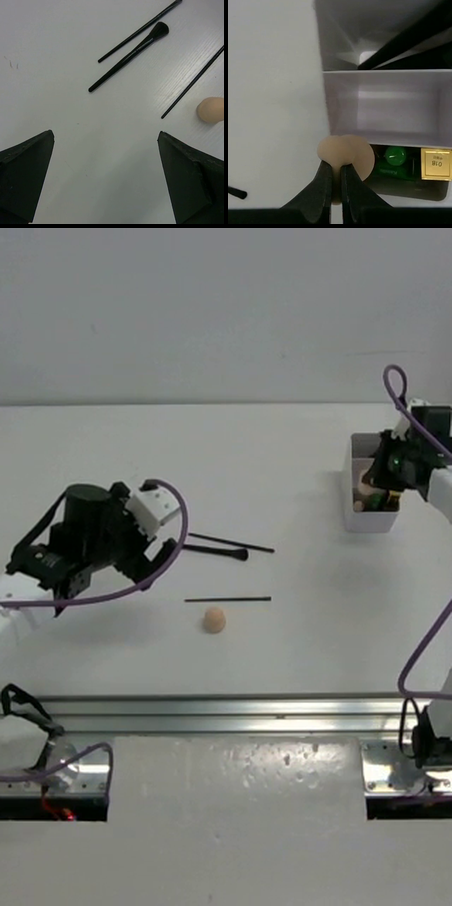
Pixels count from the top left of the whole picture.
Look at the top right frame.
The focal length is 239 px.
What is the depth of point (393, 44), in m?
0.188
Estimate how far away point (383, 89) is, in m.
0.259
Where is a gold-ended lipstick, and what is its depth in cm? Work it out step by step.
Position in the image: (437, 163)
Edges: (437, 148), (437, 180)
Apparent size = 180 - 148 = 32 px
Actual size ≈ 2.2 cm
Depth = focal length · actual size / apparent size = 239 · 2.2 / 32 = 16.4 cm
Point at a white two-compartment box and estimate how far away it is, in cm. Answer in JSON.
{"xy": [332, 103], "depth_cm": 18.9}
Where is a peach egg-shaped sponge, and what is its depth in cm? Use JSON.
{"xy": [346, 153], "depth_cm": 13.4}
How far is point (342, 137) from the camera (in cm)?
14.3
